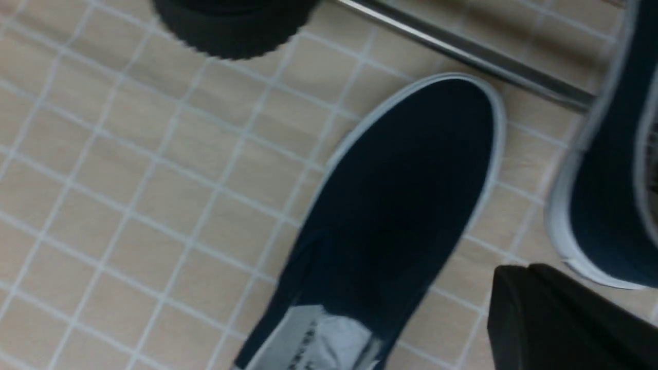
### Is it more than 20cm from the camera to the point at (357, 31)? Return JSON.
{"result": true}

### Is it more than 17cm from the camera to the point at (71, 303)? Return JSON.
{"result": true}

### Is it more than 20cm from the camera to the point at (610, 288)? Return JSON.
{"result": true}

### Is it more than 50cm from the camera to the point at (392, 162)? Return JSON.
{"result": false}

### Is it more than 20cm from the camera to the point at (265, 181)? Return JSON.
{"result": true}

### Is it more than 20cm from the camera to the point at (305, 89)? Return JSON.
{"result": true}

